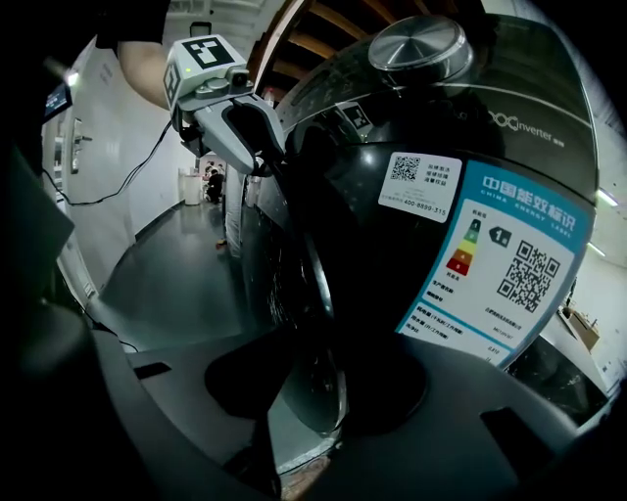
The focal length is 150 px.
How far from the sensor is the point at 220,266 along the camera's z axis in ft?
3.621

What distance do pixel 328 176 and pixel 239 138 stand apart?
11.7 cm

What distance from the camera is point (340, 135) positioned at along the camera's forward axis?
101mm

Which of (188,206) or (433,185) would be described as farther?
(188,206)

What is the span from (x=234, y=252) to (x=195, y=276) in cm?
41.7

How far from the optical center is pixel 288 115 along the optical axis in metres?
0.174

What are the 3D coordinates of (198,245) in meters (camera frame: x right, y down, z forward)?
(-1.278, -0.056, 1.345)

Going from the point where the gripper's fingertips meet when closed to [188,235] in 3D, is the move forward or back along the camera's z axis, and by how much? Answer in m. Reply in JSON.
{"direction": "forward", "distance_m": 1.403}

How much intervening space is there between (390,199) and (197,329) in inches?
37.21

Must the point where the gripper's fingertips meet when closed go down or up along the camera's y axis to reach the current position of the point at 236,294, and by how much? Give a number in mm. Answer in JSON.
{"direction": "down", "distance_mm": 234}

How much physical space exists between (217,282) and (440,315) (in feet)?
3.886

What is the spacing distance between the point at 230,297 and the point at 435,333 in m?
1.017

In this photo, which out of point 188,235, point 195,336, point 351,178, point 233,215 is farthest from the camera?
point 188,235

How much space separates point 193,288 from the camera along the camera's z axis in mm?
817

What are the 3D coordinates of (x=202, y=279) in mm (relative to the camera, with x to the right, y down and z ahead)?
(-843, 214, 918)

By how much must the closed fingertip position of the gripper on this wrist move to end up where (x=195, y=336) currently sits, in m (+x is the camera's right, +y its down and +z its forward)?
(-0.609, 0.383, 0.455)

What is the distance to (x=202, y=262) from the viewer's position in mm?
1093

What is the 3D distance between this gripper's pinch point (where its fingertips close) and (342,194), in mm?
99

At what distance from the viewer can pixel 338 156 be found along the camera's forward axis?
0.105 metres

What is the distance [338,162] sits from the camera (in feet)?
0.347

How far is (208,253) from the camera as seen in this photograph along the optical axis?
1.241 metres

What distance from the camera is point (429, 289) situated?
0.209 feet

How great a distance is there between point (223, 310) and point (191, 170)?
5214mm

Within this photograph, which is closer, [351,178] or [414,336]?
[414,336]

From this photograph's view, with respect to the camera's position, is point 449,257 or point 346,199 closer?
point 449,257

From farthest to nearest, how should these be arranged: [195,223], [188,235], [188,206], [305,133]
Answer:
[188,206], [195,223], [188,235], [305,133]

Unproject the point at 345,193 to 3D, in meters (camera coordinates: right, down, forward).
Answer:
(0.021, -0.042, 0.103)
